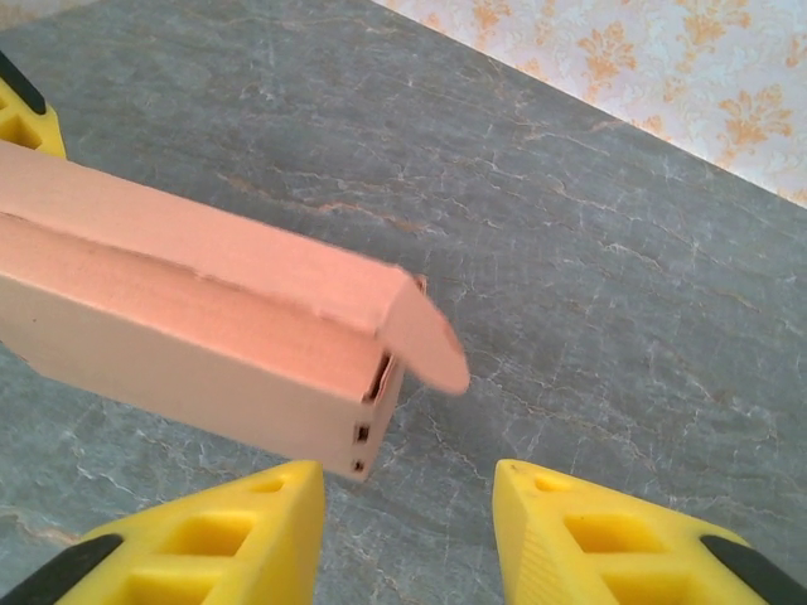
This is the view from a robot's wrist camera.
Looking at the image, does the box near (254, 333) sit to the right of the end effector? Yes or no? no
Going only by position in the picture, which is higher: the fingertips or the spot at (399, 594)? the fingertips
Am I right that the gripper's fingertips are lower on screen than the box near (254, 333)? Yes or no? yes
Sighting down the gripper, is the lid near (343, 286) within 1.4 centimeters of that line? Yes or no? no
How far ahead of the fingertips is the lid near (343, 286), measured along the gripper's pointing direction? 5.0 centimeters
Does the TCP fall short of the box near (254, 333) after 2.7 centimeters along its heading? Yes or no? yes
